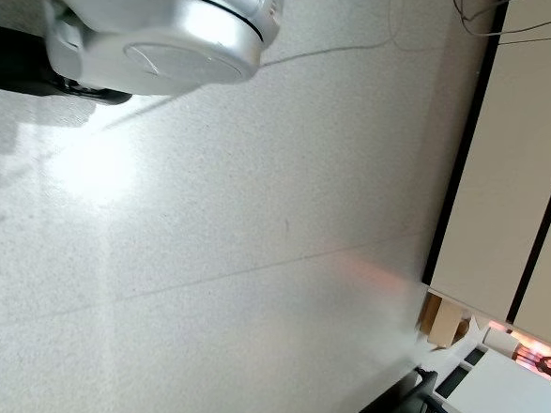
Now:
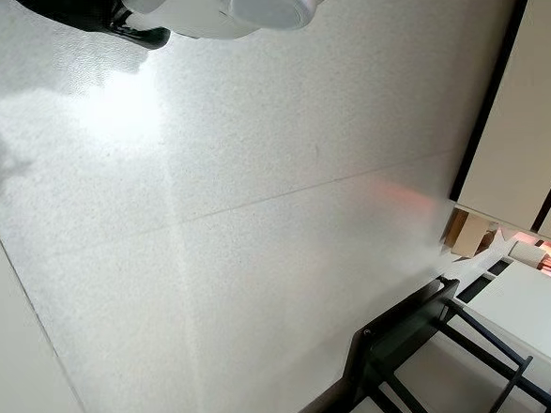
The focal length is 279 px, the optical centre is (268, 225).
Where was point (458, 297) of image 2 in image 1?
[437, 391]
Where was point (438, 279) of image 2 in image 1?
[416, 370]
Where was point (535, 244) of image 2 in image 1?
[506, 331]
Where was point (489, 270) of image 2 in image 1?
[465, 360]
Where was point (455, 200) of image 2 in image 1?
[428, 284]
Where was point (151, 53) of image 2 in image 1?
[106, 112]
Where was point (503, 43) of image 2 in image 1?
[462, 142]
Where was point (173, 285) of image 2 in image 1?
[91, 383]
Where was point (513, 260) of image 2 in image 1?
[488, 348]
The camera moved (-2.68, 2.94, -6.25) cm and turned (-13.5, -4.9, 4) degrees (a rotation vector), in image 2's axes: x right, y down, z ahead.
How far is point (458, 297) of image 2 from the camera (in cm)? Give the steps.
Match in image 1: (437, 391)
Lens distortion: small
With the camera's turn undone = (437, 391) rotated by (13.5, 4.9, -4) degrees = (461, 306)
Disparity in y = 306 − 297 = 9 px, too small to triangulate
Estimated depth ≈ 163.9 cm
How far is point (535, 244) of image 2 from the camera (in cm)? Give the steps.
Match in image 1: (506, 331)
Lens distortion: small
With the camera's turn undone = (506, 331) rotated by (13.5, 4.9, -4) degrees = (541, 248)
Disparity in x = 541 − 535 = 6 px, too small to triangulate
Estimated depth ≈ 188.9 cm
